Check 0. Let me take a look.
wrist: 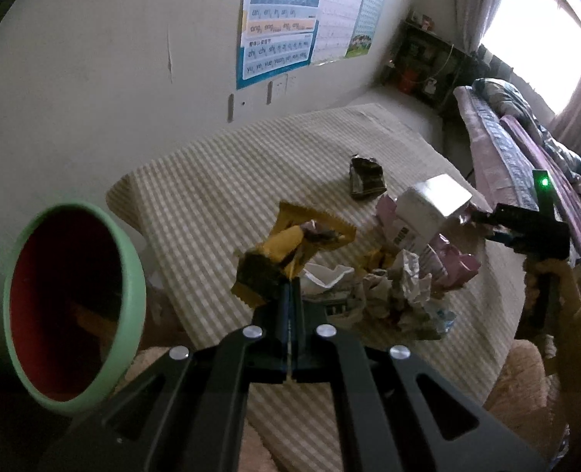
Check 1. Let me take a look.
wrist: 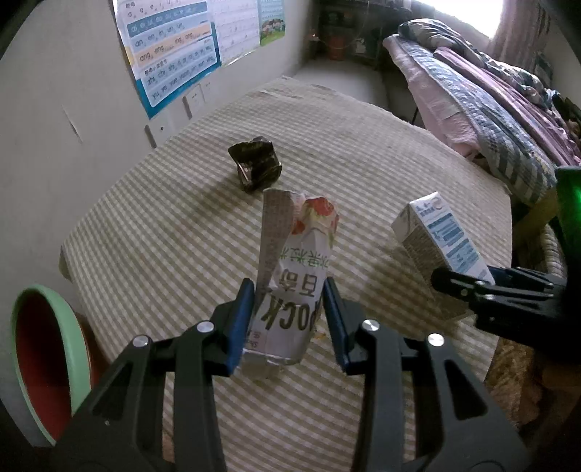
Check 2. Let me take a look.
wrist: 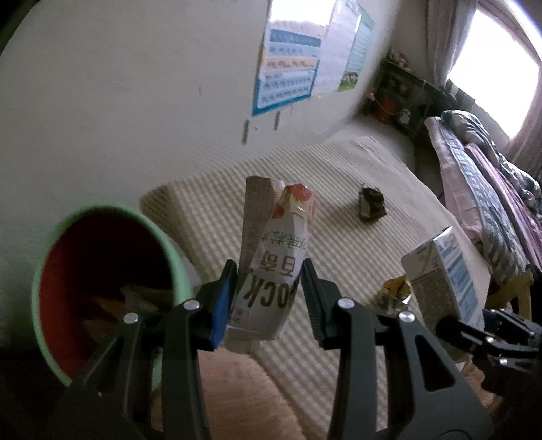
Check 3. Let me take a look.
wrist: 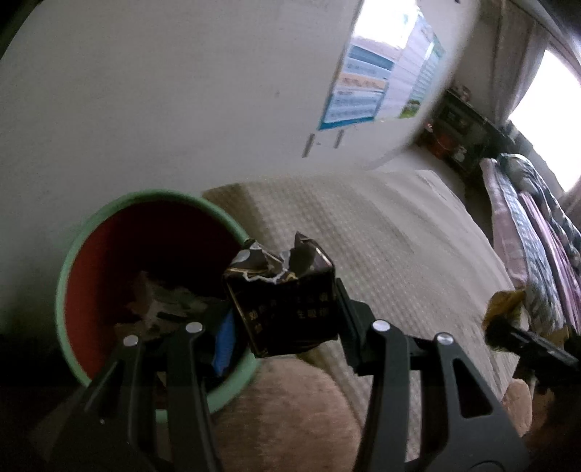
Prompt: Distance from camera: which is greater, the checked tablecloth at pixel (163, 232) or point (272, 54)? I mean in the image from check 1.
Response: point (272, 54)

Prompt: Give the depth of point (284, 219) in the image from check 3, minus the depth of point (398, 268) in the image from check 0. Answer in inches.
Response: 4.7 inches

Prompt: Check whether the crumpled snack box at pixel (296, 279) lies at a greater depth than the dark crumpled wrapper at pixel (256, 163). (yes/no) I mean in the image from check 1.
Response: no

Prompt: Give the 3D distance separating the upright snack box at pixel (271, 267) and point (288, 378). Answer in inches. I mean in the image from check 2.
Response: approximately 5.8 inches

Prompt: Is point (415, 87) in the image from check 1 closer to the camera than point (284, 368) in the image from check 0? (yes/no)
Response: no

